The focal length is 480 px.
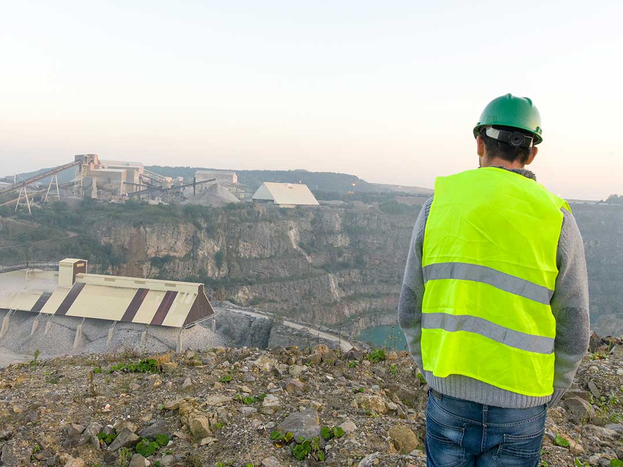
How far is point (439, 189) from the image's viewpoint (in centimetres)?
200

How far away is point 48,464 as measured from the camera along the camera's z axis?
3.78 meters

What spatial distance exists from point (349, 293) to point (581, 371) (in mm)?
57696

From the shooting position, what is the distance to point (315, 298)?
58.8 meters

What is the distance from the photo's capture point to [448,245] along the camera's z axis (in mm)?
1830

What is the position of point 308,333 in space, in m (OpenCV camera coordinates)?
(-0.18, 6.29, 30.36)

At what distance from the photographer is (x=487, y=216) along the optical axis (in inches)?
67.7

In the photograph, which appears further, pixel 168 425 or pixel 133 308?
pixel 133 308

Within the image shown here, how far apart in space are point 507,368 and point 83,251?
171ft

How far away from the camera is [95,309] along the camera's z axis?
2806 cm

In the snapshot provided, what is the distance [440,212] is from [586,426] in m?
3.78

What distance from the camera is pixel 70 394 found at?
16.5 ft

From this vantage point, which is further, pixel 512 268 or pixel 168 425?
pixel 168 425

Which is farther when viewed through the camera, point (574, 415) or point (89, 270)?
point (89, 270)

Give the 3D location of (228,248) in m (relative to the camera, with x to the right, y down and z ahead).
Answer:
(-10.26, 1.90, 59.90)

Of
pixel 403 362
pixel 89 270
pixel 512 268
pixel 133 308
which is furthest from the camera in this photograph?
pixel 89 270

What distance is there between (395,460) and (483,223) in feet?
7.50

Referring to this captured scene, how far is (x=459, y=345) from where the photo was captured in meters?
1.79

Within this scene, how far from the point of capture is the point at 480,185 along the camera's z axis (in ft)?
5.84

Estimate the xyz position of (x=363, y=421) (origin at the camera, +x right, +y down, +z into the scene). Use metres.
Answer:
(0.46, 1.64, 4.23)

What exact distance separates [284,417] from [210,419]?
65 cm

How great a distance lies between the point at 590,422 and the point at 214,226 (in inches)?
2237

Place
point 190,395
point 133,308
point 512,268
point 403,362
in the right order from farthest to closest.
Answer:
point 133,308
point 403,362
point 190,395
point 512,268
